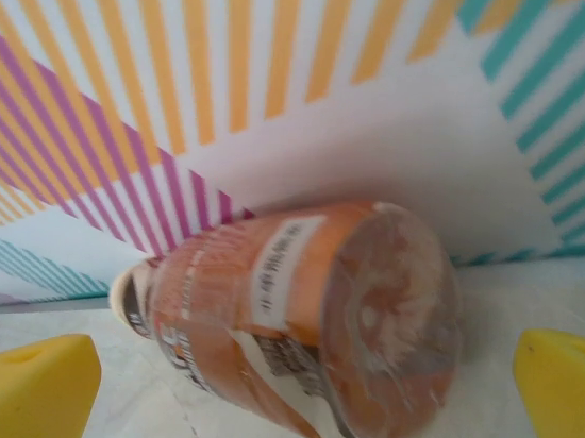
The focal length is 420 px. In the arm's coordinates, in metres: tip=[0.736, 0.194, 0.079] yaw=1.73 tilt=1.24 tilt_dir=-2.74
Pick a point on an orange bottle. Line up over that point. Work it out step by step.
Orange bottle: pixel (311, 317)
Spot straight below the gripper: (304, 353)
Gap right in the image ≈ 0.010 m
Gap up in the image ≈ 0.003 m
Image right, in the arm's axes = (cos(yaw), sin(yaw)) = (cos(1.73), sin(1.73)) = (-0.159, 0.987)
Image up, in the arm's axes = (-sin(yaw), cos(yaw)) = (-0.987, -0.159)
Move = gap right × image right + gap up × image up = 0.010 × (-0.159, 0.987) + 0.003 × (-0.987, -0.159) = (-0.005, 0.009) m
Goal = tip + move = (0.736, 0.194) + (-0.005, 0.009) = (0.731, 0.203) m
Distance to move = √((-0.005)² + 0.009²) = 0.010 m
Lined up before moving (within 0.02 m)? 0.010 < 0.02, so yes
